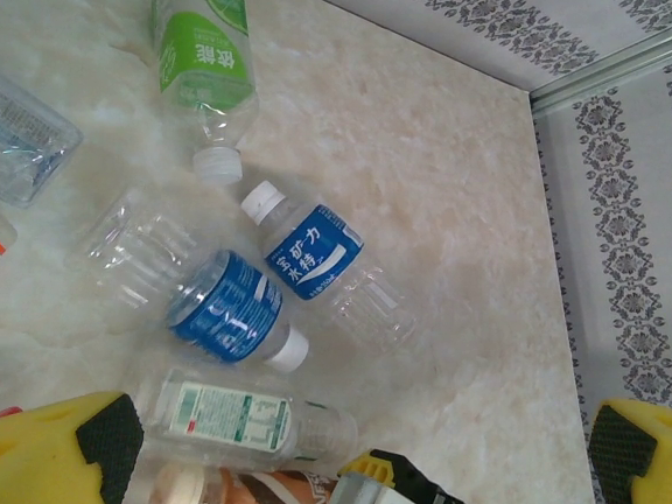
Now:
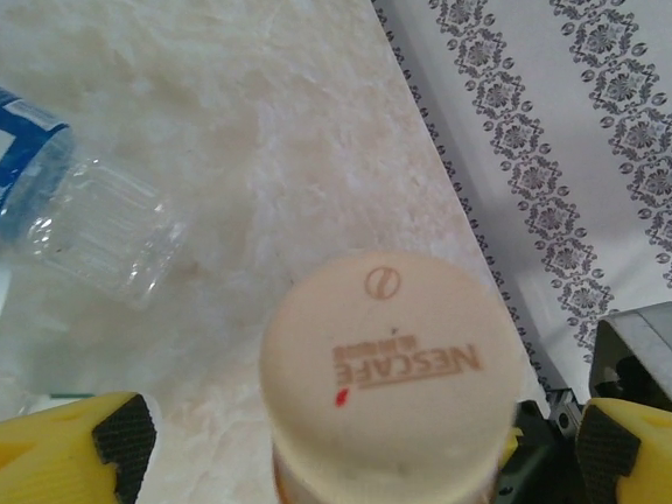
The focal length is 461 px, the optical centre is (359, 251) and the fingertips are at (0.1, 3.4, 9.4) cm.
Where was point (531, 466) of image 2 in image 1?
out of view
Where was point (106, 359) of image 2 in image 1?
[324, 383]
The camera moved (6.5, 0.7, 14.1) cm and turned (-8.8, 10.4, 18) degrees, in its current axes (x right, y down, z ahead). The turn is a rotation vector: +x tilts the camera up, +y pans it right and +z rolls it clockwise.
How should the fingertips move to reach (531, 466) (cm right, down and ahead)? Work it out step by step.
In image 1: out of view, so can't triangulate
Estimated depth ≈ 17.7 cm
Right of the camera ≈ 6.7 cm
Down from the camera ≈ 8.4 cm
Offset = (right, down, depth) − fingertips = (6.7, 8.4, 17.7) − (0.1, 3.4, 9.4) = (6.6, 5.0, 8.3) cm
Between the fingers? no
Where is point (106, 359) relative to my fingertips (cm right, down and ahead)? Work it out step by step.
In image 1: (324, 383)
Lens distortion: small
With the camera's turn undone = (324, 383) rotated by (8.8, -10.4, -18) degrees = (273, 329)
Parallax in x = 273 − 106 = 167 px
Pixels from centre = 273 − 359 = -86 px
Depth = (focal length × move right − pixels from centre × move ahead) / parallax = (461 × 6.5 − (-86) × 14.1) / 167 = (2996.5 − (-1212.6)) / 167 = 4209.1 / 167 = 25.2 cm
Right of the camera ≈ -14.0 cm
Down from the camera ≈ 6.0 cm
Offset = (right, down, depth) − fingertips = (-14.0, 6.0, 25.2) − (0.1, 3.4, 9.4) = (-14.1, 2.6, 15.8) cm
Between the fingers? no
